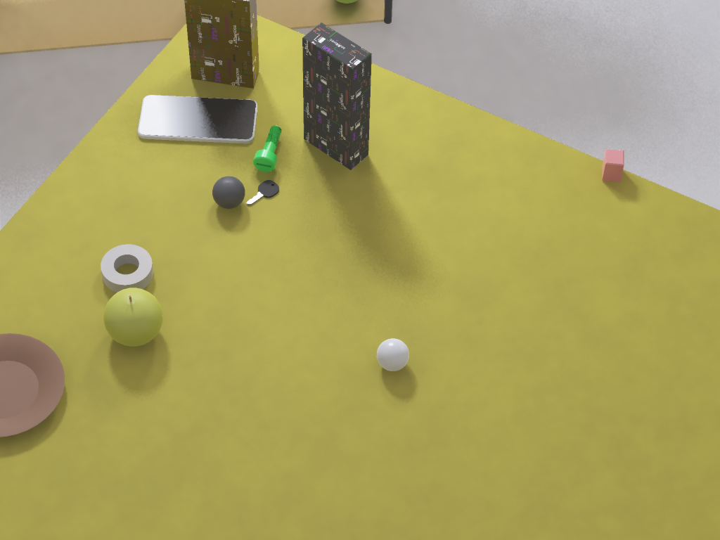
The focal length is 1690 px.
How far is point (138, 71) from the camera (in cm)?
361.4
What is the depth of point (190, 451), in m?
2.00
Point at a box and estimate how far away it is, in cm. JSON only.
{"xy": [336, 95], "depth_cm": 216.8}
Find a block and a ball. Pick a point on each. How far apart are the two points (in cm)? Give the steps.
Block: pixel (612, 165), depth ≈ 223.0 cm
Ball: pixel (392, 354), depth ≈ 203.8 cm
Difference in the image plane ≈ 38.0 cm
Depth difference = 223.0 − 203.8 = 19.2 cm
Distance = √(difference in the image plane² + depth difference²) = √(38.0² + 19.2²) = 42.6 cm
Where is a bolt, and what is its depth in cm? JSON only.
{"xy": [267, 155], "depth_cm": 223.5}
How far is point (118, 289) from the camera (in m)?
2.12
